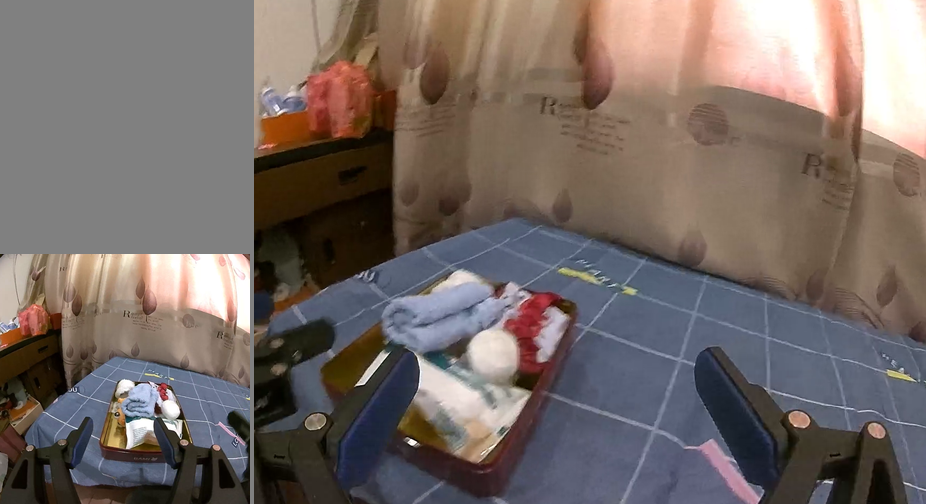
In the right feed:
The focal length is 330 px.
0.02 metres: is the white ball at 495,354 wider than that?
yes

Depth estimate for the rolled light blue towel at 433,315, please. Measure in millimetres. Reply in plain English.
Relative to the camera, the rolled light blue towel at 433,315 sits at a depth of 255 millimetres.

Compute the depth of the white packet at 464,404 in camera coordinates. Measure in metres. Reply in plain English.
Relative to the camera, the white packet at 464,404 sits at a depth of 0.21 metres.

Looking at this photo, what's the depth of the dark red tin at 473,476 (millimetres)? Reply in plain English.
The dark red tin at 473,476 appears at a camera distance of 181 millimetres.

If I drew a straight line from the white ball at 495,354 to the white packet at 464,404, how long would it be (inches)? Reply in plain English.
The white ball at 495,354 and the white packet at 464,404 are 2 inches apart.

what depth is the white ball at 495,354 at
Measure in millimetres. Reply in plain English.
The camera sees the white ball at 495,354 at a depth of 248 millimetres.

